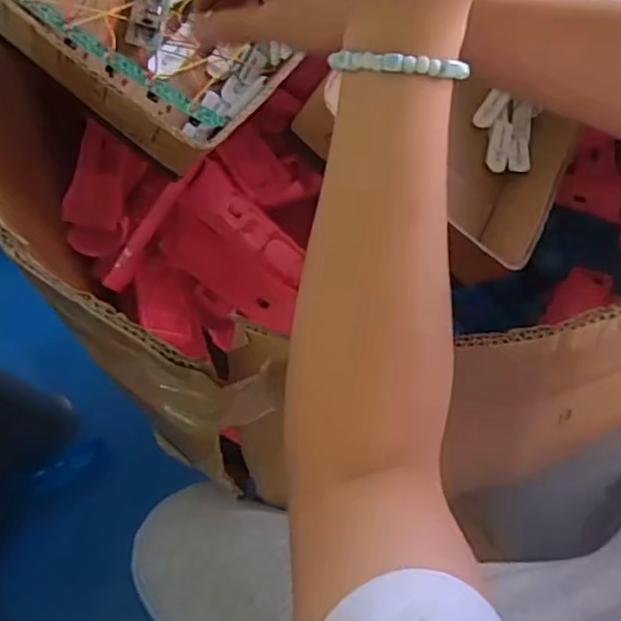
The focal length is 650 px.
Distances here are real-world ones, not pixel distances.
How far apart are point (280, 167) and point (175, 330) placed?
0.560ft

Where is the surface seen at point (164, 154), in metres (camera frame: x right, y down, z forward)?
(-0.103, -0.114, 0.474)

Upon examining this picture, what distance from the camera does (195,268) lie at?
1.908ft

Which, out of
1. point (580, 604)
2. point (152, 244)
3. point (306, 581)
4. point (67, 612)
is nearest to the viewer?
point (306, 581)

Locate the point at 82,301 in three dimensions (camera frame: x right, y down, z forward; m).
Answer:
(-0.125, -0.006, 0.377)

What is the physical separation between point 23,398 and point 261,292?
0.60m

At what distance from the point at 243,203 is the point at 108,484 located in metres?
0.67

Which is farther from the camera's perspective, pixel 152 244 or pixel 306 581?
pixel 152 244

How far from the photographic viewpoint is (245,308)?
575 mm

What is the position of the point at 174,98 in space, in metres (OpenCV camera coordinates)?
(-0.099, -0.158, 0.481)

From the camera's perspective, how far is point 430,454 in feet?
1.00

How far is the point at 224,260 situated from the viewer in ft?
1.92

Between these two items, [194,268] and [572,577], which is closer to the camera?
[572,577]

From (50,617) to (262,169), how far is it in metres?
0.73

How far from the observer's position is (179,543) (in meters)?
0.53

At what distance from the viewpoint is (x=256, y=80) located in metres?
0.52

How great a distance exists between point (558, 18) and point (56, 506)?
0.97 meters

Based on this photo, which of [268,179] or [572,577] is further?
[268,179]

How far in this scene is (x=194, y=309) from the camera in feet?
1.92

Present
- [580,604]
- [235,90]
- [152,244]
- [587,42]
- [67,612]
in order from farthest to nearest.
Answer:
[67,612] → [152,244] → [235,90] → [580,604] → [587,42]

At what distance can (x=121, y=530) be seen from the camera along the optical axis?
3.503 ft

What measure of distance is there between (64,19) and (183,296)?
237 millimetres

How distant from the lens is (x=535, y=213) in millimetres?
537
